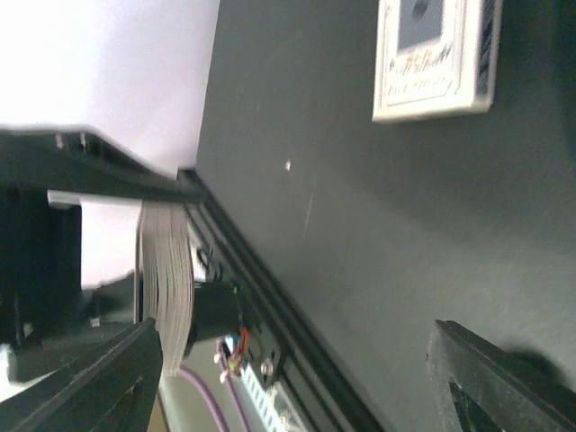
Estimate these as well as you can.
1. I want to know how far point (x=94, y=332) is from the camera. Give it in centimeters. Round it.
17 cm
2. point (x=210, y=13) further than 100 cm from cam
Nope
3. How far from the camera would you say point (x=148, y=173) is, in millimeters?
173 mm
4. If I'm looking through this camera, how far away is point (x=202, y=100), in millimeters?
583 mm
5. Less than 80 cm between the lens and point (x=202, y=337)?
Yep
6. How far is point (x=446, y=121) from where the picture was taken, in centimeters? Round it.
20 cm
